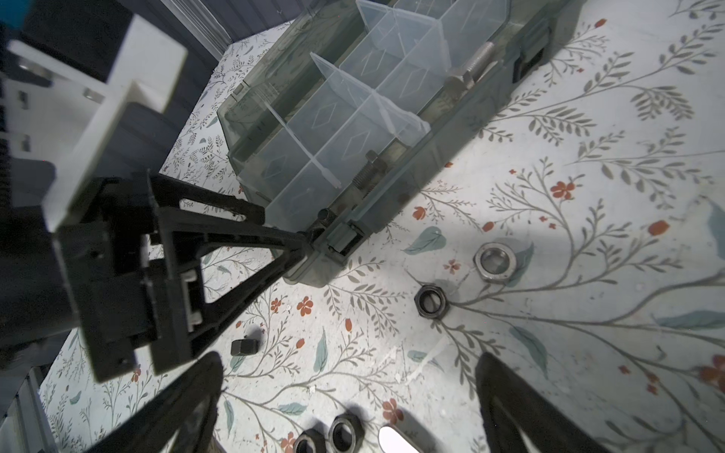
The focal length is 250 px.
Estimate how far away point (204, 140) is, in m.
0.463
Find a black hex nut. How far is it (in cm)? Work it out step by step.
Location: (341, 435)
Edge pixels: (329, 432), (364, 432)
Size in the image = 364 - 329 = 35 px
True size ~ 2.4 cm
Depth = focal length * true size / size in the image = 250 * 2.4 / 35 = 17.1 cm
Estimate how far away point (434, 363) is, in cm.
17.0
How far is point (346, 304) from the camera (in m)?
0.216
